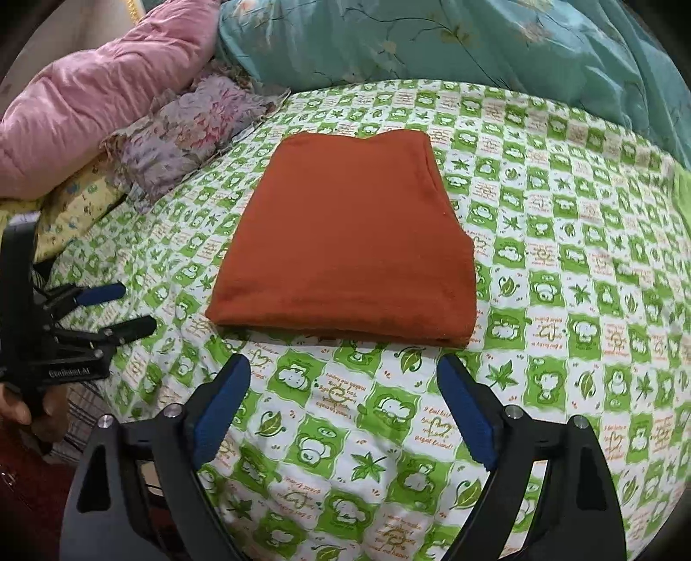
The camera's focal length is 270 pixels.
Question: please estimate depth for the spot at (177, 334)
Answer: 10.0 inches

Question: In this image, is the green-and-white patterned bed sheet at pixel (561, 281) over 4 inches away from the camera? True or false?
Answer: true

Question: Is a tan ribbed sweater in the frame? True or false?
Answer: false

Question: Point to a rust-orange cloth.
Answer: (350, 241)

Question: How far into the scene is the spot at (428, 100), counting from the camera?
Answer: 14.3 inches

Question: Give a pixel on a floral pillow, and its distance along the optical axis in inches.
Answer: (194, 125), 17.2 inches

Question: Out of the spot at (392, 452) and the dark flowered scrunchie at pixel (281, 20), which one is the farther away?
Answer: This image doesn't seem to have a dark flowered scrunchie in it.

